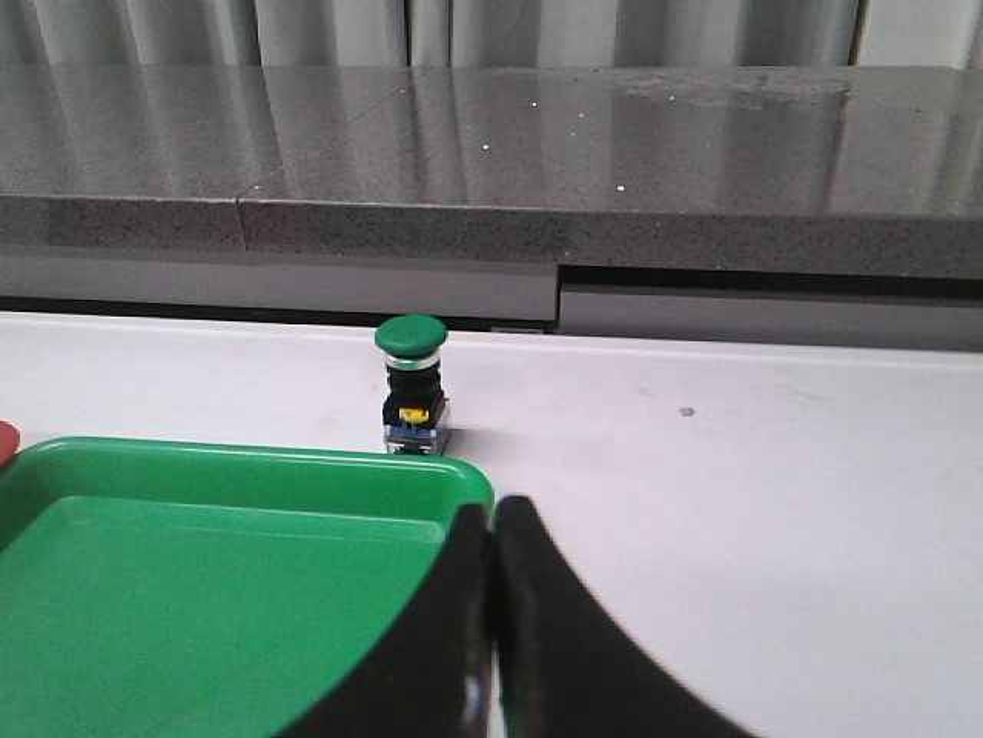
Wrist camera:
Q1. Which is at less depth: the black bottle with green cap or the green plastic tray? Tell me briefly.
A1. The green plastic tray.

